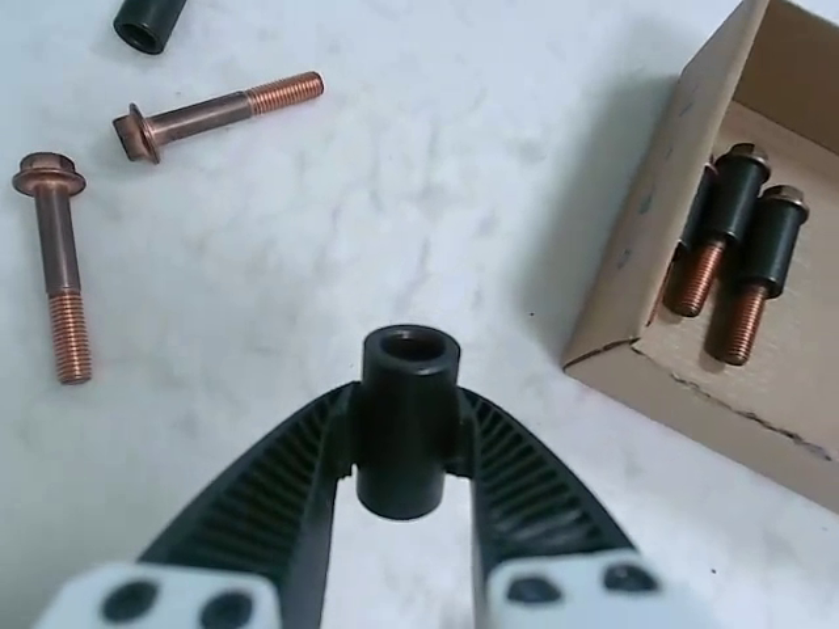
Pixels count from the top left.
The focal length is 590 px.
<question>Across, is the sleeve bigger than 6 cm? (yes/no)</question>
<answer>No</answer>
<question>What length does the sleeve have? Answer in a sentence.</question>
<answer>The overall length of the sleeve works out to 4.2 cm.</answer>
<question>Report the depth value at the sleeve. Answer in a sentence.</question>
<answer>From the lens, the sleeve is about 12.1 cm away.</answer>
